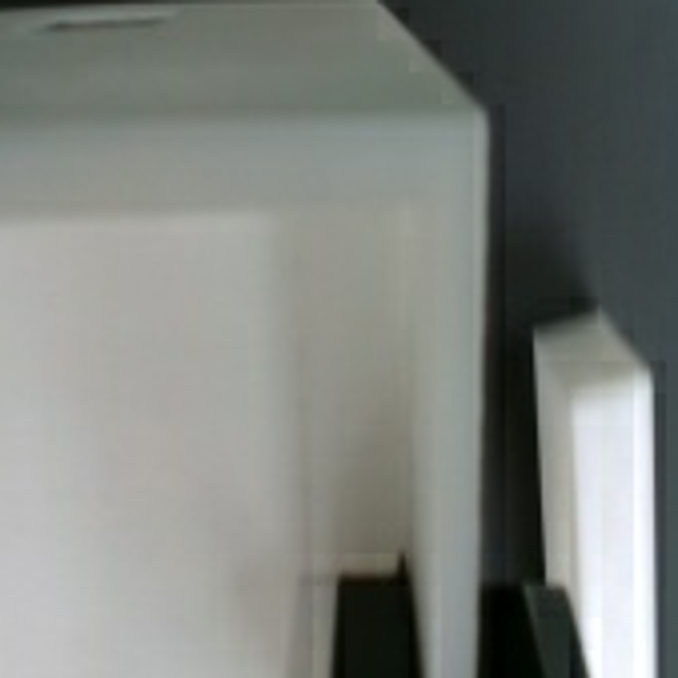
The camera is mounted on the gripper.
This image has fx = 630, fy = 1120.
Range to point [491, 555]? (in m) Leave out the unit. 0.197
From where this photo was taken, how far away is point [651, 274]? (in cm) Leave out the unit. 18.1
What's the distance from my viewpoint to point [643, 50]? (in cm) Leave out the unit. 16.9
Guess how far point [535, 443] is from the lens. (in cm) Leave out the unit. 19.0
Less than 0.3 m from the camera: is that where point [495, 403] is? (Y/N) Y
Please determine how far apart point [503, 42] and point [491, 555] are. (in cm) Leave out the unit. 8.8
